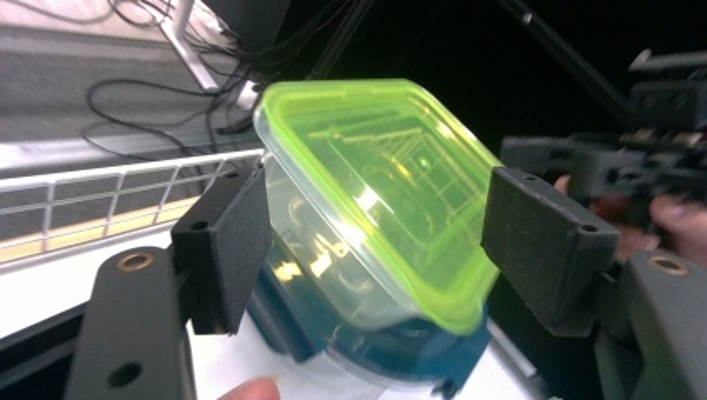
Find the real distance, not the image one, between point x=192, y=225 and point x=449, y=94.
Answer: Somewhere around 138.4 cm.
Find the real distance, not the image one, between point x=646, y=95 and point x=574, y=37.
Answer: Somewhere around 104.2 cm.
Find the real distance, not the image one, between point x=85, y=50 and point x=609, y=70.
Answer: Somewhere around 182.6 cm.
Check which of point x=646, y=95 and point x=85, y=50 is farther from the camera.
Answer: Point x=85, y=50, I'd say.
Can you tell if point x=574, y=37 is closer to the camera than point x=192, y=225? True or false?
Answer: false
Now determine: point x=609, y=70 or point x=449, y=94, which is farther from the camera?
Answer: Point x=449, y=94 lies farther out.
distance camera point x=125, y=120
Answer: The depth is 129.3 cm.
